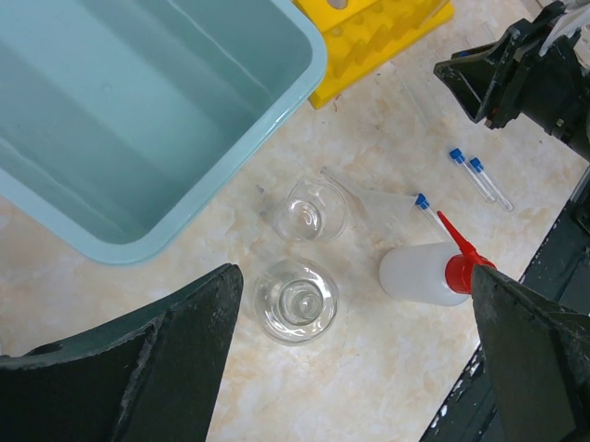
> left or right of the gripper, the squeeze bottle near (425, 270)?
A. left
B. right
B.
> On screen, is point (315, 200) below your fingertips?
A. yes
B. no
B.
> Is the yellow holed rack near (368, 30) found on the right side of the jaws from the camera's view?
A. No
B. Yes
B.
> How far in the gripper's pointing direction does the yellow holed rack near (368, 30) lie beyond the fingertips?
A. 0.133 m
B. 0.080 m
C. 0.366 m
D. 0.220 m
C.
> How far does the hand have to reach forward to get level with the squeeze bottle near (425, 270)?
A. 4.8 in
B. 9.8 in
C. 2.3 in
A.
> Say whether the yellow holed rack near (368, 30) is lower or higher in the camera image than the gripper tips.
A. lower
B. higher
B.
